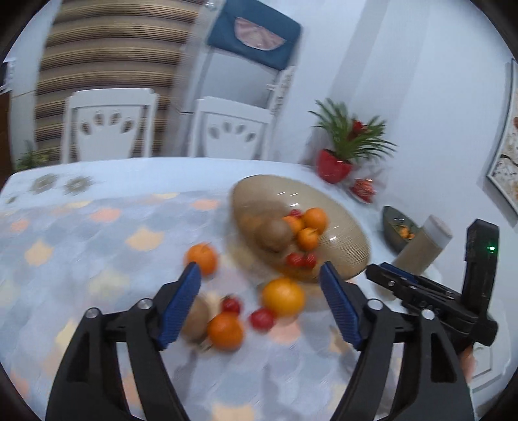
Input: What would the coordinates of the kiwi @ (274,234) be in the camera's reference frame (x forward, y left, z up), in millimeters?
Output: 324, -25, -34
Input: Locate the tangerine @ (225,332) in 3D relative to the camera. Output x, y, z in millimeters, where the axes are x forward, y left, z up.
Output: 177, 34, -122
